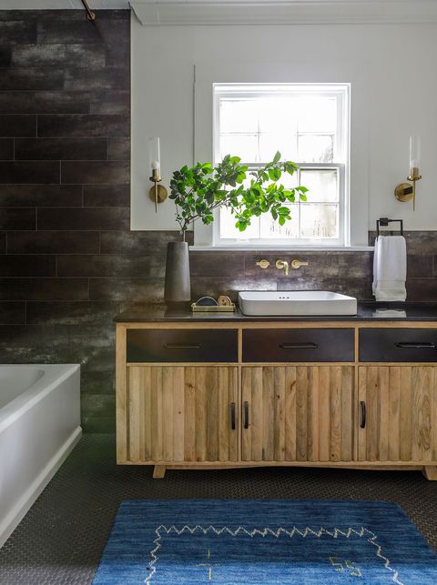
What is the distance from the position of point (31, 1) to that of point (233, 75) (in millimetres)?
1385

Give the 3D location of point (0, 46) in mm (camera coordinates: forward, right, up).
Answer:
(2887, -1438, 1621)

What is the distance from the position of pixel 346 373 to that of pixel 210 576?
1.16 metres

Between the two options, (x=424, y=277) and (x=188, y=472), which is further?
(x=424, y=277)

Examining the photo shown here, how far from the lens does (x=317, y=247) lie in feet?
9.50

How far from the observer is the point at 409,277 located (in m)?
2.91

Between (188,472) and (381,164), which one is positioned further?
(381,164)

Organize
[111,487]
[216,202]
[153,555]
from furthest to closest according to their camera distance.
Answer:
[216,202], [111,487], [153,555]

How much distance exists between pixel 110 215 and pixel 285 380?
1.57m

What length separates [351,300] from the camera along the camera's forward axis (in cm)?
230

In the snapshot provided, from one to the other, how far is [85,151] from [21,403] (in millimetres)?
1677

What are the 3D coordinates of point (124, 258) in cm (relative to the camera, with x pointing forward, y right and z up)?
(292, -63, 23)

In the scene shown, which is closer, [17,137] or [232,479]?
[232,479]

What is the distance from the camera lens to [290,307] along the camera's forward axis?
2301 mm

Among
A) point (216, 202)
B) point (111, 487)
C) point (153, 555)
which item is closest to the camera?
point (153, 555)

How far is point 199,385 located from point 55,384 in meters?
0.83

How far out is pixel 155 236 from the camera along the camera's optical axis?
2.91 metres

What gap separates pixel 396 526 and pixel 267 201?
1.85 m

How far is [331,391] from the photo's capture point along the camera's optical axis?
2.29 m

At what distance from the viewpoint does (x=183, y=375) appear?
2.29 m

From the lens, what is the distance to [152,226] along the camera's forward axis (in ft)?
9.54

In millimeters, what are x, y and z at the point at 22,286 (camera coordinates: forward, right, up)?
(2938, -1317, 43)

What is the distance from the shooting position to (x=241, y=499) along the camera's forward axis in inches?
84.7
